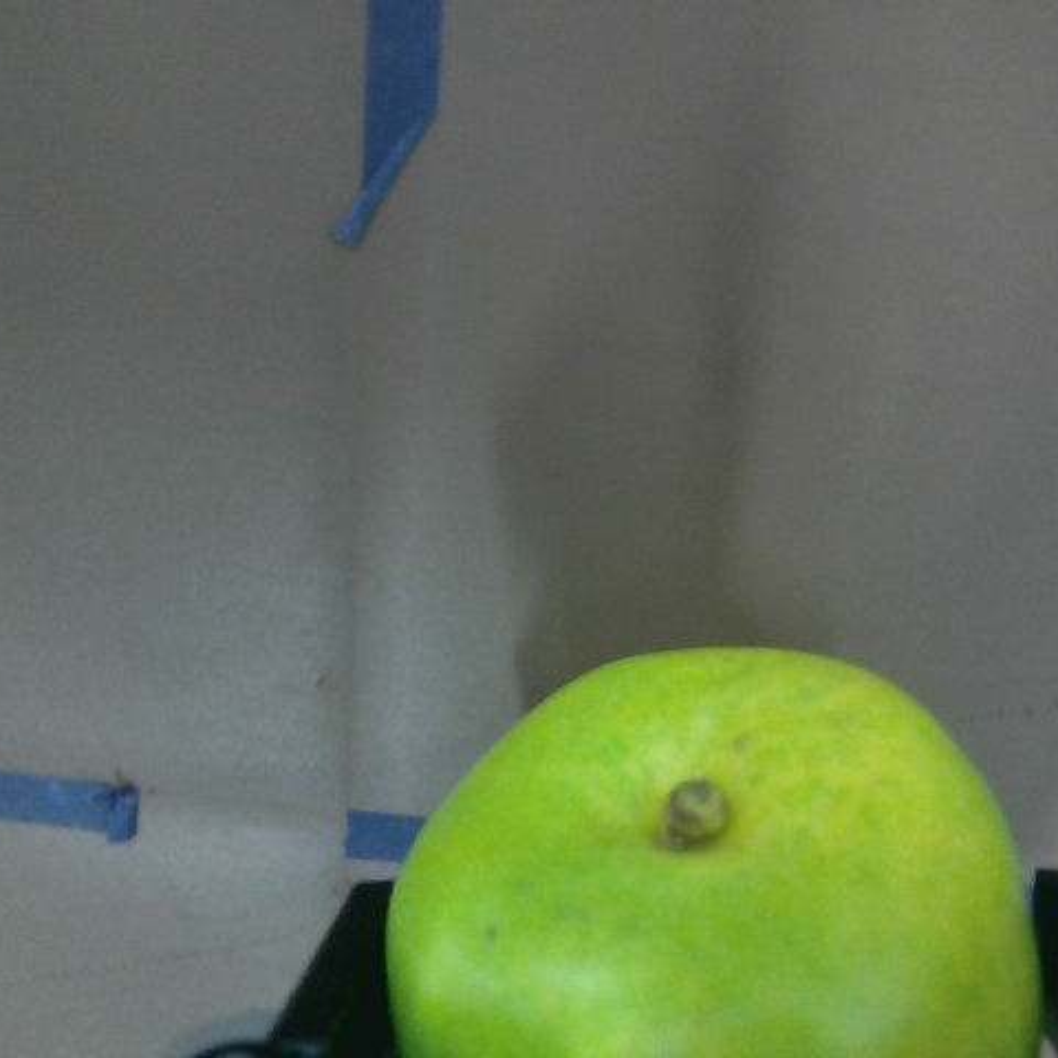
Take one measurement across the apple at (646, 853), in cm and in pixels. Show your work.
Real size ≈ 8.2 cm
Endpoints: (413, 853), (1015, 853)
Apparent size = 1015 − 413 = 602 px
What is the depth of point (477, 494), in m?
0.16
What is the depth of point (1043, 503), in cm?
15.3
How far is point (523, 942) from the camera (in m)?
0.12
